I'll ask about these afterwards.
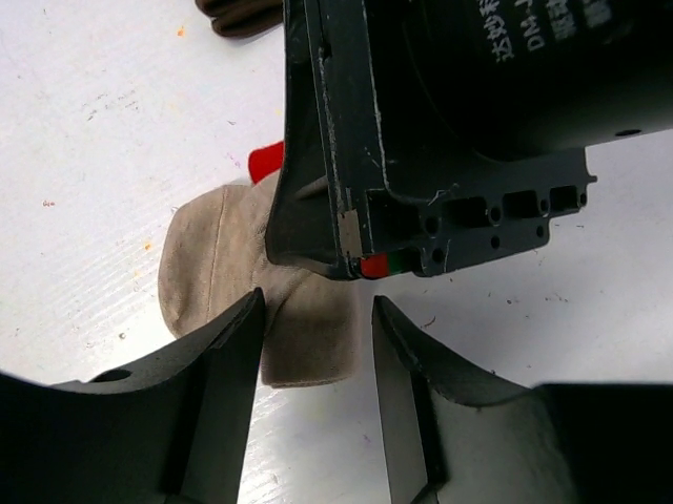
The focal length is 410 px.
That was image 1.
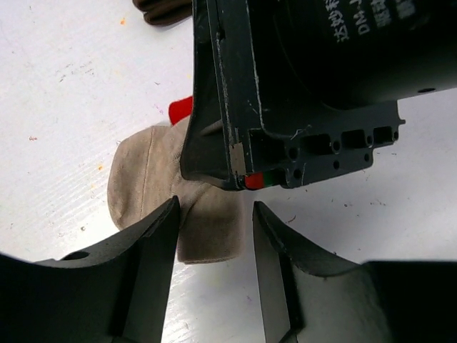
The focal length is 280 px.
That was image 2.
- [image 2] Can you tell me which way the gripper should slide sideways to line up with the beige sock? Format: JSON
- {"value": "left"}
